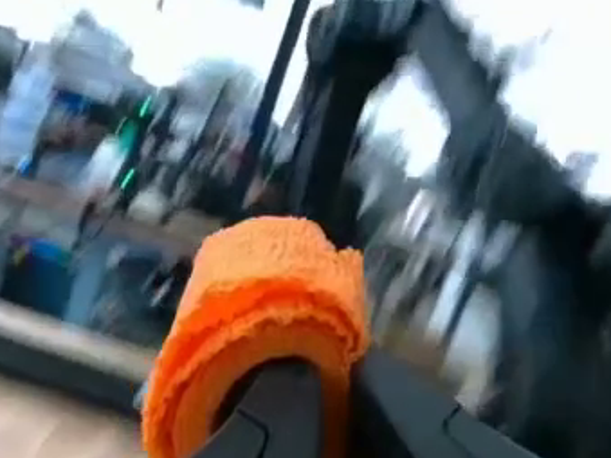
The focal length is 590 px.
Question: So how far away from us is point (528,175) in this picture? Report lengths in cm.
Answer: Somewhere near 31.0 cm.

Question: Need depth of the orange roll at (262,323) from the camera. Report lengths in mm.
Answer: I'd estimate 91 mm.

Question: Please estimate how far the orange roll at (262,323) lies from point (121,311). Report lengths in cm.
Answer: Roughly 222.4 cm in a straight line.

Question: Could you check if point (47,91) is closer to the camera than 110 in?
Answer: no

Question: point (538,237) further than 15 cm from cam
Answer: yes

